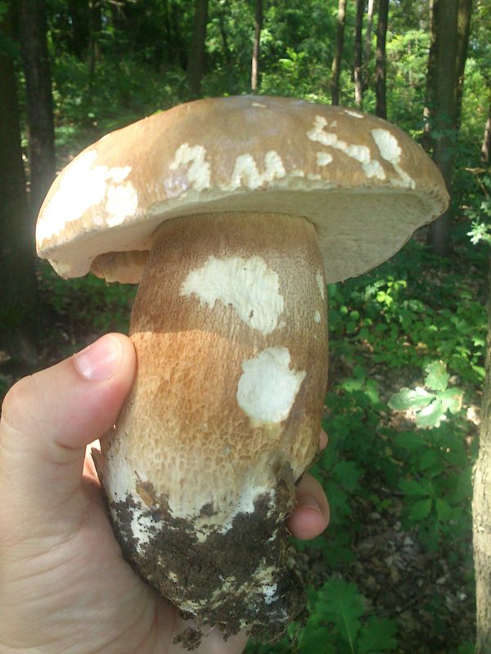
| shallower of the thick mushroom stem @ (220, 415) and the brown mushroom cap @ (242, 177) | the brown mushroom cap |
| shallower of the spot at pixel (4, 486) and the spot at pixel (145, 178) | the spot at pixel (145, 178) |
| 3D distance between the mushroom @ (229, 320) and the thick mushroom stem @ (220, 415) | 30 millimetres |
